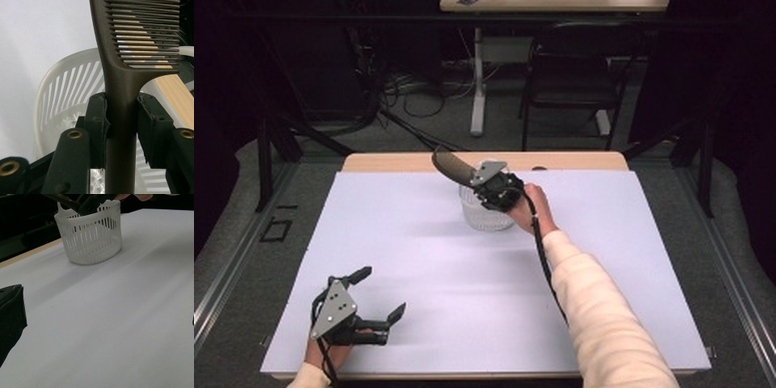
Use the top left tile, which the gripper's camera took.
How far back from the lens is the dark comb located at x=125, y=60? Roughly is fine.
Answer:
9 cm
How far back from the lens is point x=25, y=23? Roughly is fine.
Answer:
23 cm
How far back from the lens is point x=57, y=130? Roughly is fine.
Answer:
18 cm
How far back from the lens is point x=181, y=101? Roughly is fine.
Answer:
29 cm
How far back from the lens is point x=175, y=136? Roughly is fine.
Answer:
7 cm
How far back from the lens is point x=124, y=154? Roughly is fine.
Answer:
9 cm
